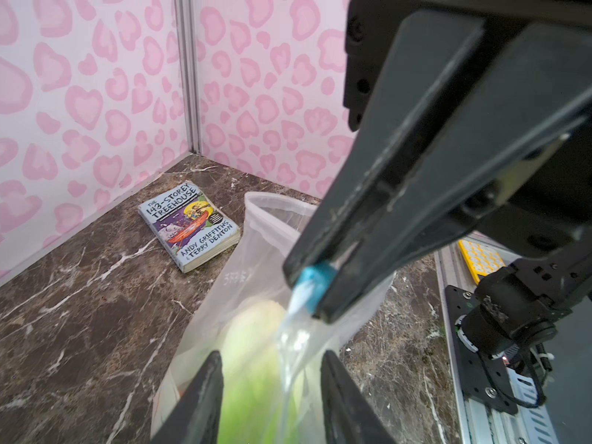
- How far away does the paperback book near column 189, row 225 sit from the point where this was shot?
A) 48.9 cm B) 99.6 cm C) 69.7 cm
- A
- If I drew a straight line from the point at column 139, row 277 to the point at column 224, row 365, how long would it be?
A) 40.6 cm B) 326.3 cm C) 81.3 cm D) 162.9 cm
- A
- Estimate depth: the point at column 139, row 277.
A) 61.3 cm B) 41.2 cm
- B
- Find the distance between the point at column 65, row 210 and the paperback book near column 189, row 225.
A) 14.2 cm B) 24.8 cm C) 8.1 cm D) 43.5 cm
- B
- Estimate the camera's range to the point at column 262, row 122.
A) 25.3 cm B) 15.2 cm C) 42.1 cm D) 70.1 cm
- D
